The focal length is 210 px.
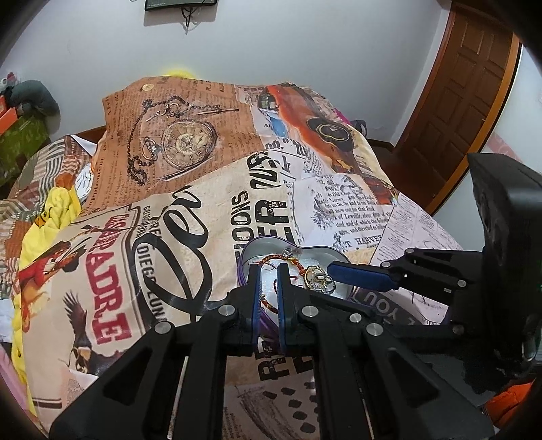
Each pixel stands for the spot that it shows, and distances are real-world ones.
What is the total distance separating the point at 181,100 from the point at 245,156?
26.1cm

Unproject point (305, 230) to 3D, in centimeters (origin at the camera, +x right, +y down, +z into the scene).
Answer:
(4.0, 1.5, 24.2)

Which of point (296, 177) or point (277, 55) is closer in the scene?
point (296, 177)

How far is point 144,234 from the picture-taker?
0.616 ft

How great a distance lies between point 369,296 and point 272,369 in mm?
123

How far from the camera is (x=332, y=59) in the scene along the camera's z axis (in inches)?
43.42

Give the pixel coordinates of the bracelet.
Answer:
[277, 259]

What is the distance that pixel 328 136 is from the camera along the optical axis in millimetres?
573

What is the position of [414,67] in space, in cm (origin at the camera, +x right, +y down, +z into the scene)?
(132.4, -139.1, 118.2)

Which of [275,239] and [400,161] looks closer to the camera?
[275,239]

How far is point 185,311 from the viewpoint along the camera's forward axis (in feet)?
0.551

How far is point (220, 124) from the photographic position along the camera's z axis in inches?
16.87

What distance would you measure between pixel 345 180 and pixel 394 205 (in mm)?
96

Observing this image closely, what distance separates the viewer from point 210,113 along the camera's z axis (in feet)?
1.451

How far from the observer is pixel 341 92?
1.348m

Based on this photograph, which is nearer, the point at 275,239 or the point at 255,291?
the point at 255,291

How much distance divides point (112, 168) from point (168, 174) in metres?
0.153

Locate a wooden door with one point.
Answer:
(467,94)

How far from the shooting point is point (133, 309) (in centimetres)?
14.5
